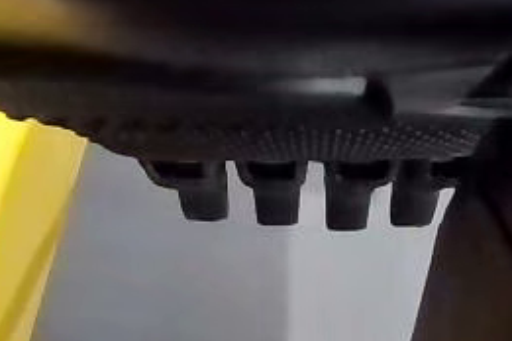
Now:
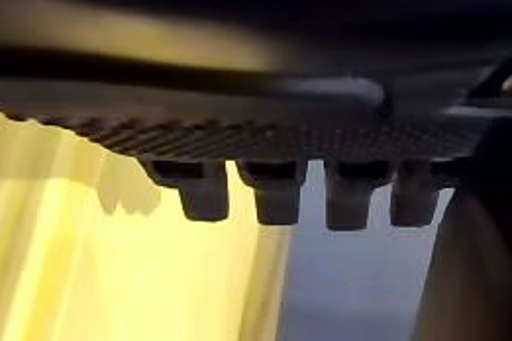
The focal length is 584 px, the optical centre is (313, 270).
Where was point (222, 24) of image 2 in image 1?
moved
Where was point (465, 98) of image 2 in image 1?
on the gripper
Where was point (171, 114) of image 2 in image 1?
on the gripper
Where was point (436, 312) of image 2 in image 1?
on the gripper
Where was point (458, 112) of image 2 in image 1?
on the gripper
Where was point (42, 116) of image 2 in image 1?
on the gripper
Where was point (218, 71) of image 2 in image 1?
on the gripper
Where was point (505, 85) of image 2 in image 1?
on the gripper
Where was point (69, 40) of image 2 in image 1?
on the gripper
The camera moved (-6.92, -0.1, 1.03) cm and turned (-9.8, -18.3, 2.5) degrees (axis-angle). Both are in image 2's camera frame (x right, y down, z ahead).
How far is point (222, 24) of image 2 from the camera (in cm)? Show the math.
Same point in image 1: it moved, so can't triangulate
Estimated depth ≈ 5.0 cm
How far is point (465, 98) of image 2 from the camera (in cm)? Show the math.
Same point in image 1: it moves with the camera, so can't triangulate
Estimated depth ≈ 6.1 cm
